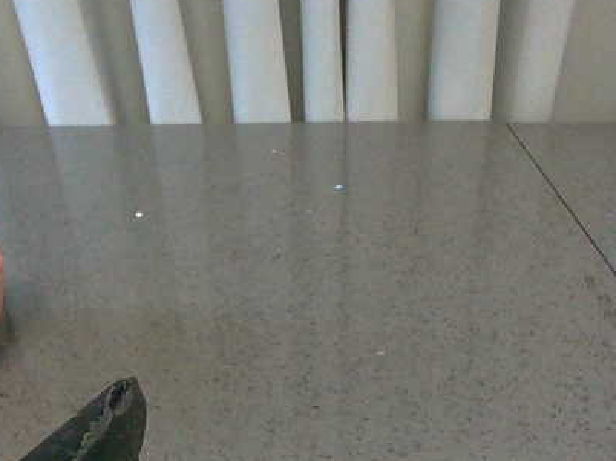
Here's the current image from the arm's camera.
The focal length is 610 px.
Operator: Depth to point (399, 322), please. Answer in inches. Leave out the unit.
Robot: 15.0
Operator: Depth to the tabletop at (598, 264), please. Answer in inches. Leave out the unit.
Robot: 17.1
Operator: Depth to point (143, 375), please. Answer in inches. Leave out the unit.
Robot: 13.5
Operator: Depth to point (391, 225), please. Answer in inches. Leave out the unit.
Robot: 19.4
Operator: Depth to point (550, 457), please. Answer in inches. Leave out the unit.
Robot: 11.2
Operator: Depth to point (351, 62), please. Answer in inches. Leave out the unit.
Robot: 27.7
